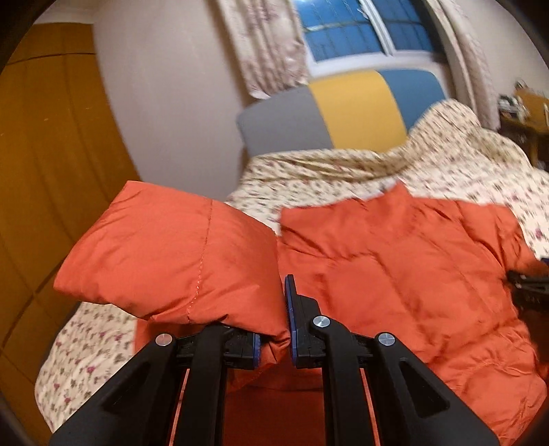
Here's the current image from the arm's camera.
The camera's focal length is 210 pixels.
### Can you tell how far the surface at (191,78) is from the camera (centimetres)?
101

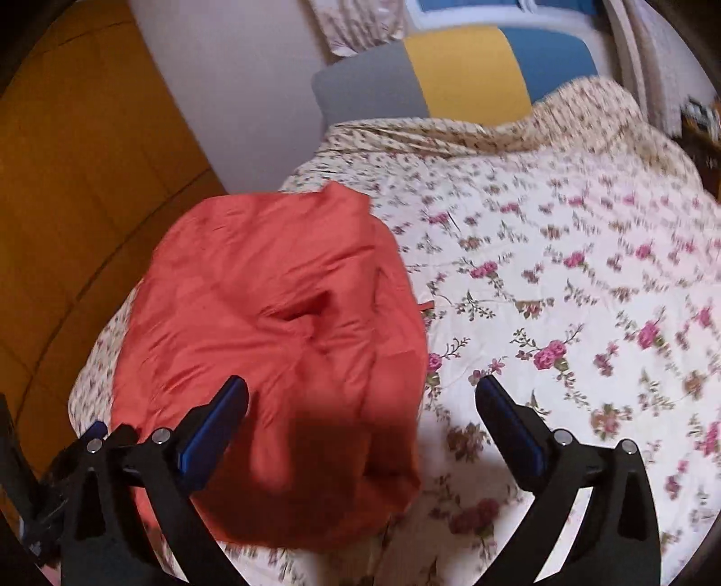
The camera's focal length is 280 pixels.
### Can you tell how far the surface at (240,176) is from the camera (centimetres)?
151

